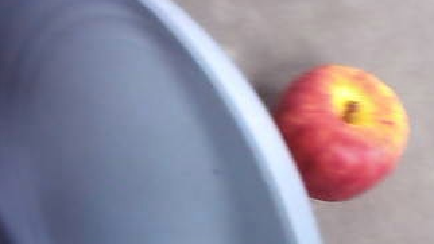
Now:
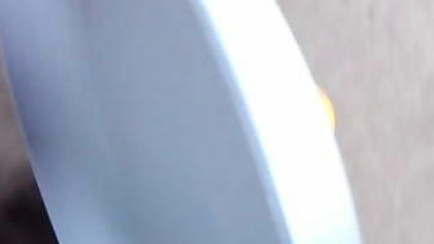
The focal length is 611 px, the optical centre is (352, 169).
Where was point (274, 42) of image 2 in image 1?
moved
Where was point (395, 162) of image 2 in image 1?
out of view
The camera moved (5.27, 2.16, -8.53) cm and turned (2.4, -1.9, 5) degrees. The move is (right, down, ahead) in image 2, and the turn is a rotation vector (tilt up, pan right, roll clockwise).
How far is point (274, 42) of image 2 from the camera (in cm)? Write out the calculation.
Same point in image 1: it moved, so can't triangulate
Estimated depth ~ 9.7 cm
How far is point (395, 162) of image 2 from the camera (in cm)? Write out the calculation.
Same point in image 1: out of view, so can't triangulate
Estimated depth ~ 50.9 cm
